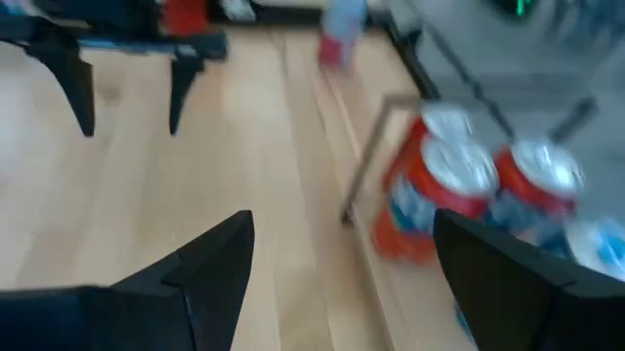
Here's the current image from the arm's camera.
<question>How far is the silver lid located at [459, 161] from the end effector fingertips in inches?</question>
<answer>Close to 5.8 inches.</answer>
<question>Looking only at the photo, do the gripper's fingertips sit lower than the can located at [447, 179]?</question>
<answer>Yes.</answer>
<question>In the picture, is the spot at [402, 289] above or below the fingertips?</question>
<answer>The spot at [402, 289] appears below the fingertips in the picture.</answer>
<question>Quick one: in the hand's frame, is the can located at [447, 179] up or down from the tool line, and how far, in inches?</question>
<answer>The gripper should go 0.8 inches down.</answer>
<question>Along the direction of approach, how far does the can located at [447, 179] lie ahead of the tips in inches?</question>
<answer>3.9 inches ahead.</answer>
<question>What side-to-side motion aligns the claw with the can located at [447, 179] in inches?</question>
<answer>From here, 3.2 inches right.</answer>
